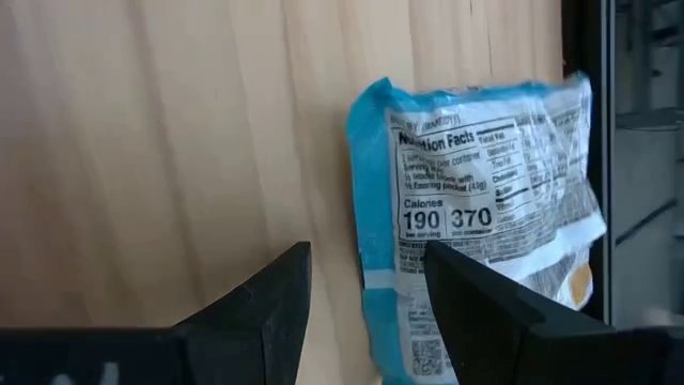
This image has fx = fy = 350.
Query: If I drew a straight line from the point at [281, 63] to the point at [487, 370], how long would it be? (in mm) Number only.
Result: 94
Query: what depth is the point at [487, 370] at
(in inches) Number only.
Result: 2.7
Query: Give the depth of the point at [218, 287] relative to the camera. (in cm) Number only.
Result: 9.7
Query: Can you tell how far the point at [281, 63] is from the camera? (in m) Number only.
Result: 0.103
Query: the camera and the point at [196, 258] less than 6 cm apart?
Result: no
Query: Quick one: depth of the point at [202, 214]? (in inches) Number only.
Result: 3.6
